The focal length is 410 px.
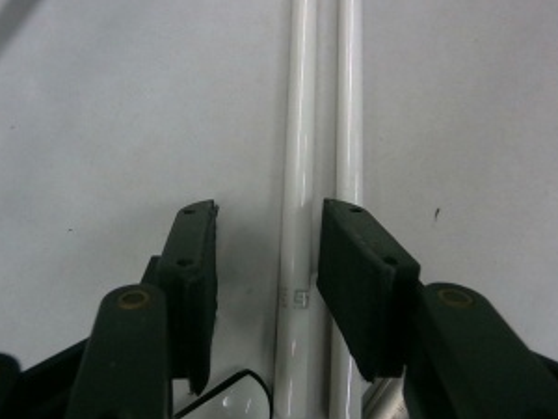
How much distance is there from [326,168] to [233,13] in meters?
0.051

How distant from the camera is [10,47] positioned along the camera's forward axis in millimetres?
101

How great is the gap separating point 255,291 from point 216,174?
0.034 metres

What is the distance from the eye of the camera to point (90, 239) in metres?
0.105

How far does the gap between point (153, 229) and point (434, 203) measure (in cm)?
8.1

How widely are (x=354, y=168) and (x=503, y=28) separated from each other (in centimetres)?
6.3

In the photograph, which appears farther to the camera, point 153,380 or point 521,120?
point 521,120

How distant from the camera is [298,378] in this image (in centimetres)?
11.2

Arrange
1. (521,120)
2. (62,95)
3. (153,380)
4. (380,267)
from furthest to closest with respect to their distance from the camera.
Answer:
(521,120) → (62,95) → (380,267) → (153,380)

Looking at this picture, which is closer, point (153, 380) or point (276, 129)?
point (153, 380)

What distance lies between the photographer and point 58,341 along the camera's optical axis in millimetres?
103

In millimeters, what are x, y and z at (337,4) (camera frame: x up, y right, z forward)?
(59, 17, 118)

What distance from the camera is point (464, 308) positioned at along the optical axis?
0.066 m

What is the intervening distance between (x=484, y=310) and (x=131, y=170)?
0.285ft

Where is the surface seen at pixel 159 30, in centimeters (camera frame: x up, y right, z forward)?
(5.0, -3.3, 10.9)

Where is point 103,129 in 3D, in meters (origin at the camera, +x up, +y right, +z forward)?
(0.022, -0.048, 0.106)

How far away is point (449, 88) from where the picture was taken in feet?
0.406

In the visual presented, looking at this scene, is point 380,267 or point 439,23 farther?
point 439,23

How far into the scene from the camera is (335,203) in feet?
0.306

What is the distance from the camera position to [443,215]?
12.3cm

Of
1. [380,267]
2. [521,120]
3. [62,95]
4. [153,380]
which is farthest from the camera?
[521,120]

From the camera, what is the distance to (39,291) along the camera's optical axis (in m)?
0.102

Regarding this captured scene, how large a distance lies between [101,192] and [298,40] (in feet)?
0.228
